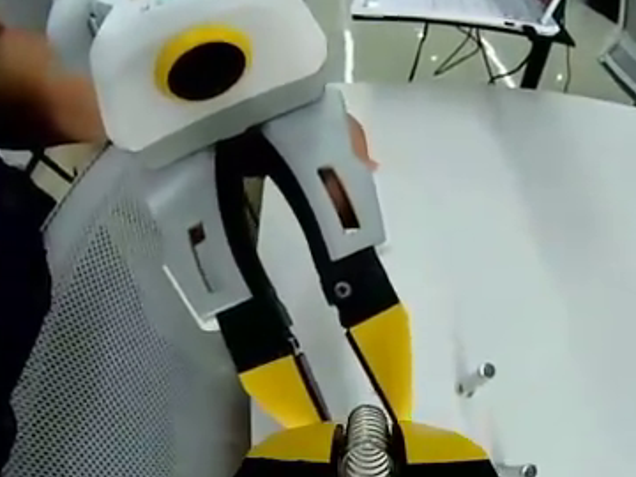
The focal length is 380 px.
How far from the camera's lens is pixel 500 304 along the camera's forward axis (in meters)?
0.309

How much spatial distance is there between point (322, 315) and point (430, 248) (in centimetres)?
12.4

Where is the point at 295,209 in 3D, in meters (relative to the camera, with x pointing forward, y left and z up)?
(0.138, 0.008, 0.011)

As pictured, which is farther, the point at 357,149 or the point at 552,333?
the point at 552,333

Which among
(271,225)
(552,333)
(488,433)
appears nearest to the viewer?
(488,433)

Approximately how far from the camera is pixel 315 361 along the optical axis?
0.295 m

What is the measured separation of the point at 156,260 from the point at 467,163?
35.2cm

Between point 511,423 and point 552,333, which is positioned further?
point 552,333

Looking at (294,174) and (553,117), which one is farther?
(553,117)

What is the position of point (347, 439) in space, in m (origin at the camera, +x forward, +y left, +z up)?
(0.107, -0.008, -0.064)

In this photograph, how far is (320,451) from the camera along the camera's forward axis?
0.281ft

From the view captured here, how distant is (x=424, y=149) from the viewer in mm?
434

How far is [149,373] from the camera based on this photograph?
240mm

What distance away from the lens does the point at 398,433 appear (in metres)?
0.100

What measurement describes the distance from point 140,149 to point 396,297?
0.101m

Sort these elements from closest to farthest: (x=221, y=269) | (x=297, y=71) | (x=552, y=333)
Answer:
(x=297, y=71) → (x=221, y=269) → (x=552, y=333)

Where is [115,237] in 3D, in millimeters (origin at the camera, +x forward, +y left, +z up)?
(234, 141, 2)

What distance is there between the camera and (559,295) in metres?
0.307

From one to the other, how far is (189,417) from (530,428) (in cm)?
27.7

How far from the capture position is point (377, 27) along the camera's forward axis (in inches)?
78.44

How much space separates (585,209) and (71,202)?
507 millimetres

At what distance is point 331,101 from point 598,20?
14.719 ft

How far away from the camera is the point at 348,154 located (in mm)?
135
